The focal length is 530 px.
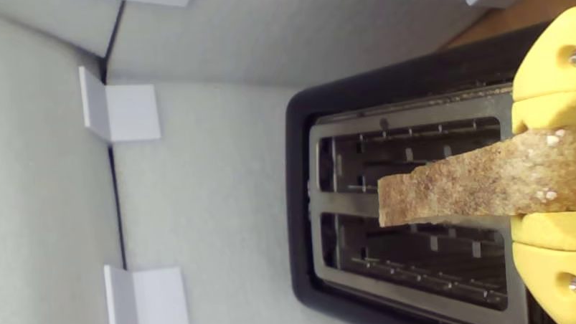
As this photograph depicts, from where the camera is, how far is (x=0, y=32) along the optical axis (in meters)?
0.47

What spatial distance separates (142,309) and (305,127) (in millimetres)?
245

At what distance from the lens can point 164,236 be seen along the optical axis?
0.56 m

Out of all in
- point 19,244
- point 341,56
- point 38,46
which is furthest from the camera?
point 341,56

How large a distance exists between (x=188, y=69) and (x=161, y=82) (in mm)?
36

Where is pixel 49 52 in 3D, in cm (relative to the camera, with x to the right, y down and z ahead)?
(-23.5, -10.9, 51.5)

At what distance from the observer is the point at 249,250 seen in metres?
0.60

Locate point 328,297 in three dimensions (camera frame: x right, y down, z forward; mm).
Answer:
(38, 126, 505)

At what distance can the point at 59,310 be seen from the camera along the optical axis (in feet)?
1.36

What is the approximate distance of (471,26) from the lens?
0.70 m

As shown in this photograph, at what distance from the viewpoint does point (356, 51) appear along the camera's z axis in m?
0.68

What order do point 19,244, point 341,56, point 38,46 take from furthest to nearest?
point 341,56
point 38,46
point 19,244

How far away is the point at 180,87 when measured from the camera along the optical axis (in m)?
0.64

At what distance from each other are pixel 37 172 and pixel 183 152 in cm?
18.9

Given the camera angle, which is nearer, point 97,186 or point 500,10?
point 97,186

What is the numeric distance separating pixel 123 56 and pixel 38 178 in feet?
0.62

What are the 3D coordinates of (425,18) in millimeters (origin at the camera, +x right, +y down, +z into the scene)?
(157, -165, 650)

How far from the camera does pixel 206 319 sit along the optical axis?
1.797ft

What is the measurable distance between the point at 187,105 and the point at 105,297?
254 millimetres

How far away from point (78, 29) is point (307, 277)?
1.102 ft

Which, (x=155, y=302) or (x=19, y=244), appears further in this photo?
(x=155, y=302)

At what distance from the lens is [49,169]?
46.2 cm
